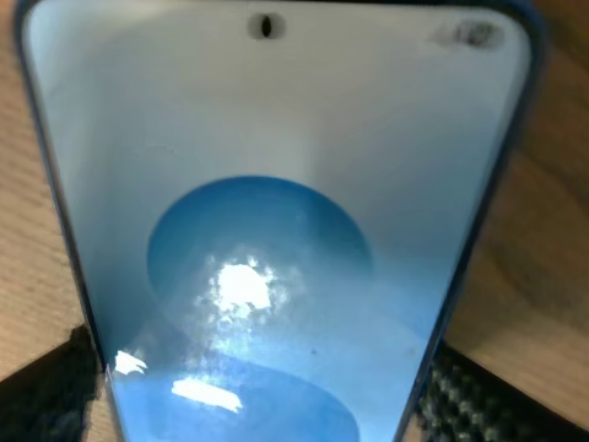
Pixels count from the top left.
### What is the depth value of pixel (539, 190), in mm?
77 mm

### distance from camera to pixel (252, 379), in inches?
3.3 in

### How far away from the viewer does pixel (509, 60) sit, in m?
0.064 m

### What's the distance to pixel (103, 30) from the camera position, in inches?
2.4 in

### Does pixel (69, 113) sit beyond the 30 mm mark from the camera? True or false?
true

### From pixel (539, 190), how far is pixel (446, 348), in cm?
3.8 cm

